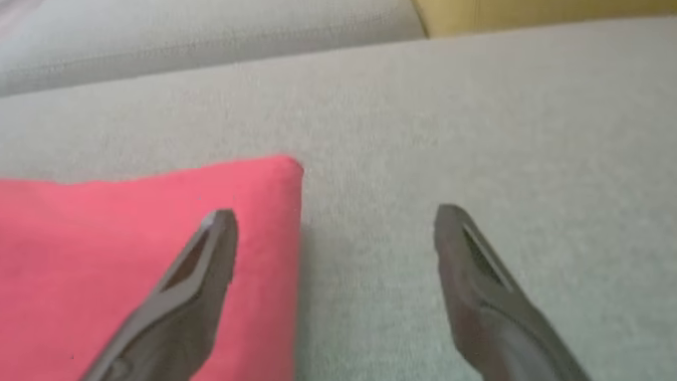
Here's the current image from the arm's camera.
Is the surface at 350,319 in front of the surface at 552,202, as seen from the camera?
yes
Which is closest to the camera between the surface at 153,113 and the surface at 479,155?
the surface at 479,155
the depth at the surface at 142,55?
54.9 cm
